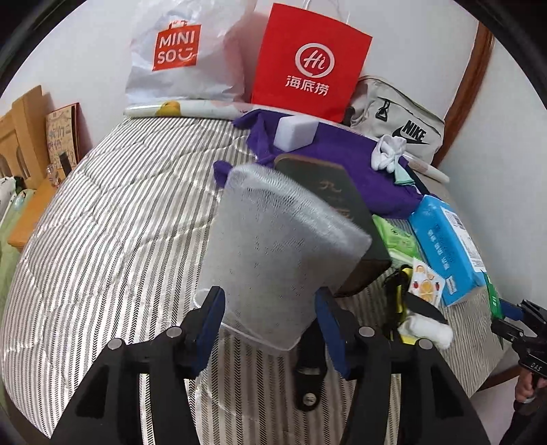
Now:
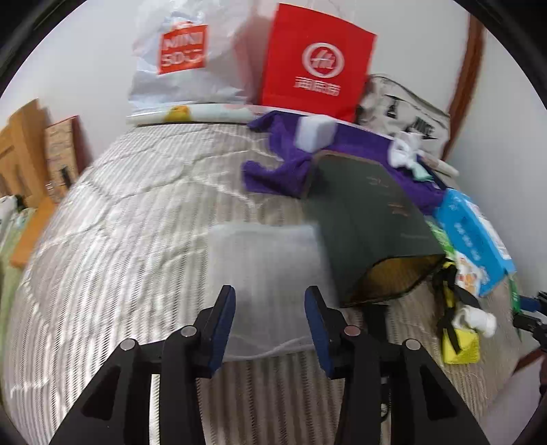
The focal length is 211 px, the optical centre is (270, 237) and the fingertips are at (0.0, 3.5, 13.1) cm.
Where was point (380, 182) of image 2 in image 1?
[332, 187]
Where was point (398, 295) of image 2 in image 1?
[345, 294]
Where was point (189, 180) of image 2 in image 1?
[169, 175]
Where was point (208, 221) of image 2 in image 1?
[178, 212]
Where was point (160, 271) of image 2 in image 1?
[133, 254]
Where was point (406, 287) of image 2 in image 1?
[354, 288]
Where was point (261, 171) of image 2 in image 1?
[230, 170]
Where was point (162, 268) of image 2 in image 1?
[136, 251]
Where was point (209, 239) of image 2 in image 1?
[176, 228]
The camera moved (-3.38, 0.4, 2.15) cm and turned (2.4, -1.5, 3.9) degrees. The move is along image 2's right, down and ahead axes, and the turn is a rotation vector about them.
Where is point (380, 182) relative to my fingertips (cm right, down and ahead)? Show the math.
Match in image 1: (332, 187)
Lens distortion: too large to triangulate
Estimated depth ≈ 14.9 cm
Right of the camera ≈ 8.9 cm
Down from the camera ≈ -4.4 cm
From the fingertips = (right, down, depth) − fingertips = (8.9, -4.4, 14.9) − (0.0, 3.5, 13.1) = (8.9, -7.9, 1.8) cm
If I closed now, would that point be between the fingertips? no
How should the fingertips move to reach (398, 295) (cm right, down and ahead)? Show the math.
Match in image 1: (345, 294)
Lens distortion: too large to triangulate
Estimated depth ≈ 14.8 cm
Right of the camera ≈ 10.7 cm
Down from the camera ≈ 4.8 cm
From the fingertips = (right, down, depth) − fingertips = (10.7, 4.8, 14.8) − (0.0, 3.5, 13.1) = (10.7, 1.3, 1.7) cm
If I closed now, would that point be between the fingertips? no
